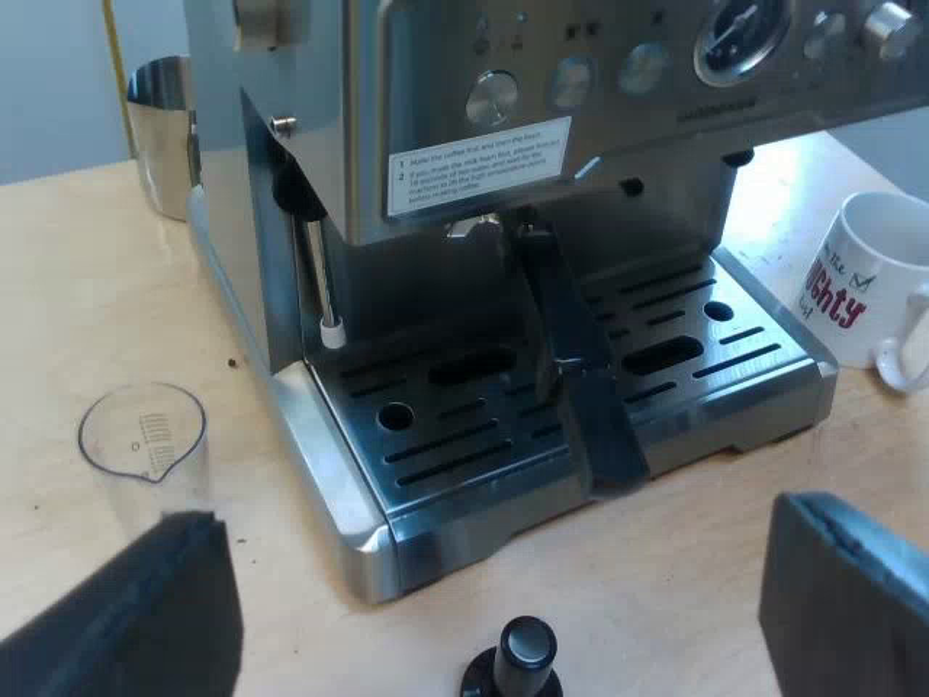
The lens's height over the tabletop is 42.2 cm.
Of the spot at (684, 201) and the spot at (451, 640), the spot at (451, 640) is lower.
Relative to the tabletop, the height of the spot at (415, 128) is 26.8 cm.
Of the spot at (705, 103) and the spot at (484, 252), the spot at (484, 252) is lower.
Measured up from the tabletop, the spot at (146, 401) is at 10.5 cm.
